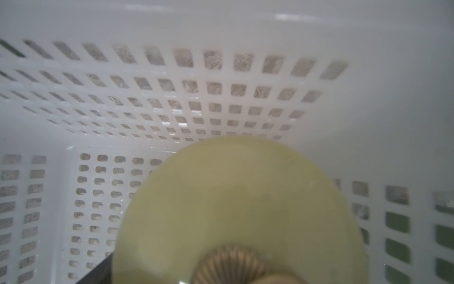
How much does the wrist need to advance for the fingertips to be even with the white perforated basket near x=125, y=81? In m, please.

0.006m

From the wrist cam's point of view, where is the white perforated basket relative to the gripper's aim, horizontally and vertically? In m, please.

left 0.039m / up 0.082m

